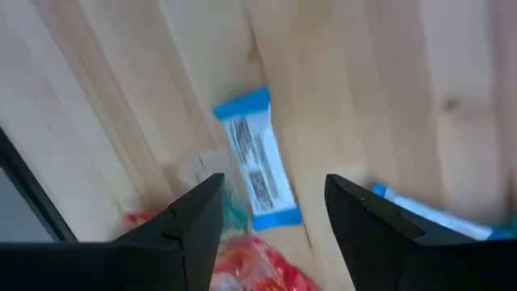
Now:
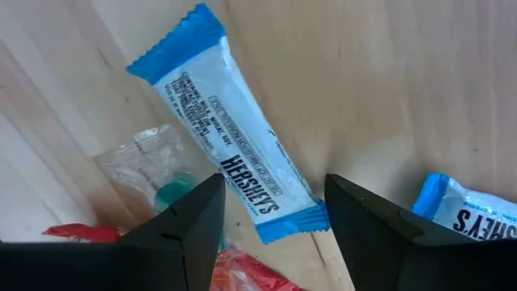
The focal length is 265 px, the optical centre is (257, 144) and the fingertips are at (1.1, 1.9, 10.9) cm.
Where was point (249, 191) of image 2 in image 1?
[260, 194]
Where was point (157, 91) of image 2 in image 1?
[223, 126]
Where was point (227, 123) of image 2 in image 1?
[260, 151]
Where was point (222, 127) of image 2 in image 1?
[259, 153]
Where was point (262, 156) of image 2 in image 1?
[273, 173]
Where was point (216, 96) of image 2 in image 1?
[260, 135]
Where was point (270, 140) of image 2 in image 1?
[279, 164]
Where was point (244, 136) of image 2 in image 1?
[266, 160]
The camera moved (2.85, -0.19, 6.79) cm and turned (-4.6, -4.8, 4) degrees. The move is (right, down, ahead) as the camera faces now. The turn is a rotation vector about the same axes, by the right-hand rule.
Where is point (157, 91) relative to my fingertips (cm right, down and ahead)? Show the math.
Same point in image 1: (223, 126)
Lens distortion: small
Without the rotation = (223, 126) rotated by (4.6, 4.8, -4) degrees = (243, 106)
Shift in x = 243 - 157 = 86 px
Pixels from centre = 243 - 257 = -14 px
Depth = (focal length * move right - pixels from centre * move ahead) / shift = (265 * 2.85 - (-14) * 6.79) / 86 = (755.25 - (-95.06)) / 86 = 850.31 / 86 = 9.9 cm
Right of the camera = (x - centre x) * depth / focal length = (157 - 257) * 9.9 / 265 = -3.7 cm
Down from the camera = (y - centre y) * depth / focal length = (91 - 144) * 9.9 / 265 = -2.0 cm
From the fingertips = (right, down, depth) - fingertips = (-3.7, -2.0, 9.9) - (1.1, 1.9, 10.9) = (-4.8, -3.9, -1.0) cm
Between the fingers? no
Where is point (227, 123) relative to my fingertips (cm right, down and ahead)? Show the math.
Same point in image 1: (260, 151)
Lens distortion: small
Without the rotation = (260, 151) rotated by (4.6, 4.8, -4) degrees = (282, 129)
Shift in x = 282 - 227 = 55 px
Pixels from centre = 282 - 257 = 25 px
Depth = (focal length * move right - pixels from centre * move ahead) / shift = (265 * 2.85 - 25 * 6.79) / 55 = (755.25 - 169.75) / 55 = 585.5 / 55 = 10.6 cm
Right of the camera = (x - centre x) * depth / focal length = (227 - 257) * 10.6 / 265 = -1.2 cm
Down from the camera = (y - centre y) * depth / focal length = (123 - 144) * 10.6 / 265 = -0.8 cm
From the fingertips = (right, down, depth) - fingertips = (-1.2, -0.8, 10.6) - (1.1, 1.9, 10.9) = (-2.3, -2.7, -0.3) cm
Between the fingers? no
